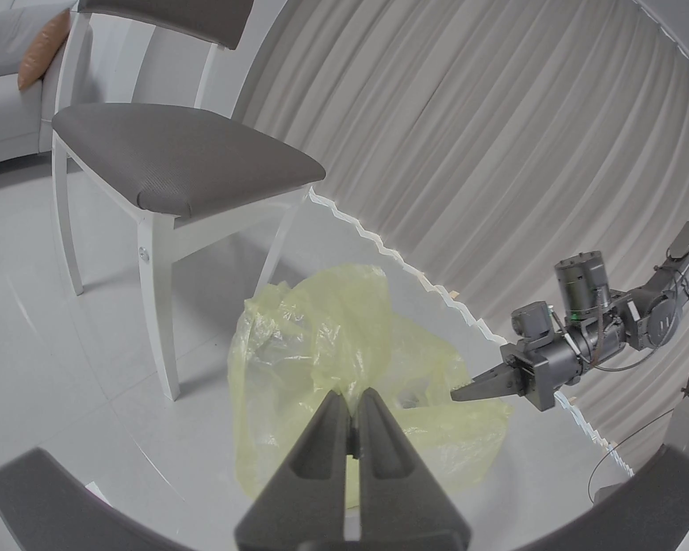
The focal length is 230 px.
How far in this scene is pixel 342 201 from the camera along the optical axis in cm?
155.9

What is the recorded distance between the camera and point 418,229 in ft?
4.570

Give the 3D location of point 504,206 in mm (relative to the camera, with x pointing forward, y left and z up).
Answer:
(1115, -918, 394)

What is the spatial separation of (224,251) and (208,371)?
449mm

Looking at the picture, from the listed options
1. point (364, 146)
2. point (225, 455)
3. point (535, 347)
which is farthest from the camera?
point (364, 146)

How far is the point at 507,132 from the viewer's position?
967 mm

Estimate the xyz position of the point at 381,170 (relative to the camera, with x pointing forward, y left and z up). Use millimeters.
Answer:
(1411, -246, 688)

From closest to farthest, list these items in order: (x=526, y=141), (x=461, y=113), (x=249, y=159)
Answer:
1. (x=249, y=159)
2. (x=526, y=141)
3. (x=461, y=113)

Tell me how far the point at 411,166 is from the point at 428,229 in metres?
0.402

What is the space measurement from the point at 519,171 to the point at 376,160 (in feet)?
2.840

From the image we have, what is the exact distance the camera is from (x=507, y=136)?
3.216 ft

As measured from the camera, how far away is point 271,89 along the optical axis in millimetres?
1473

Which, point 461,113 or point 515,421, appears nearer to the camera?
point 515,421

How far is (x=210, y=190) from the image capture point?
18.0 cm

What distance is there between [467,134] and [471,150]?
99 millimetres

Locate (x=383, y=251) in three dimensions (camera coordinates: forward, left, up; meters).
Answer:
(1.495, -0.259, 0.159)

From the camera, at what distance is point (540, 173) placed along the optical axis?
3.179 feet

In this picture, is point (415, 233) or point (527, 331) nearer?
point (527, 331)

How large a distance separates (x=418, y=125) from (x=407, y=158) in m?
0.235

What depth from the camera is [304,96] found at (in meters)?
1.414

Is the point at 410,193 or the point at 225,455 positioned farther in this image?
the point at 410,193

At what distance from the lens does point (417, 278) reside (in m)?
1.461

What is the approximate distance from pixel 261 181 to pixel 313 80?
5.500 feet
